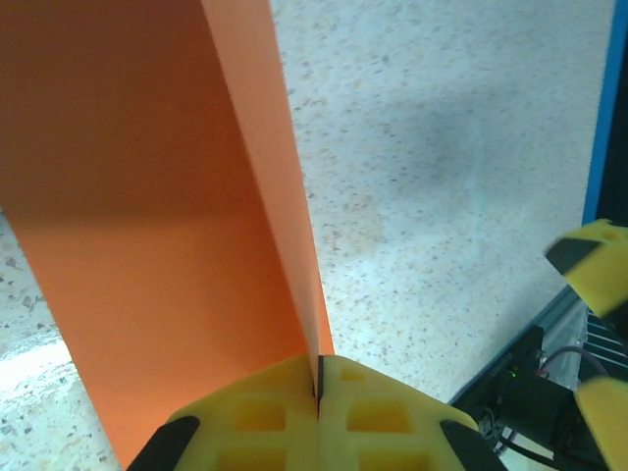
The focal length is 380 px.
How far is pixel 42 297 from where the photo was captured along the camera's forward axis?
0.419 feet

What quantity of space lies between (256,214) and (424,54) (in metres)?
0.156

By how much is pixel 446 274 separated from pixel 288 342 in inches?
6.99

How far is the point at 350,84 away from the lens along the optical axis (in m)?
0.196

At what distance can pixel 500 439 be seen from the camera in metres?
0.422

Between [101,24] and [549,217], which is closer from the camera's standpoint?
[101,24]

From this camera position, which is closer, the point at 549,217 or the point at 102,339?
the point at 102,339

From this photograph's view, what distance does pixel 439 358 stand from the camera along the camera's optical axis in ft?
1.051

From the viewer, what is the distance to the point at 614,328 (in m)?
0.226

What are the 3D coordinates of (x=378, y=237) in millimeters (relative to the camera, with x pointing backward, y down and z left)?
(-235, 2, -40)

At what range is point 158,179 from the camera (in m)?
0.132

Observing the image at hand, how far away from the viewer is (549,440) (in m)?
0.351

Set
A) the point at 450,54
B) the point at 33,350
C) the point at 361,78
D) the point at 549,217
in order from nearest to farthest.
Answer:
the point at 33,350 → the point at 361,78 → the point at 450,54 → the point at 549,217

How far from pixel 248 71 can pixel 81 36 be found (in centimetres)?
5.7

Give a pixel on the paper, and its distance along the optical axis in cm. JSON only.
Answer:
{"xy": [146, 196], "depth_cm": 13.1}

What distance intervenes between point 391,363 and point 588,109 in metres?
0.384

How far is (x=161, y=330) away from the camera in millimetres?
143

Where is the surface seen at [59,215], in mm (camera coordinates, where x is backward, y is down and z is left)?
(-119, -6, 80)
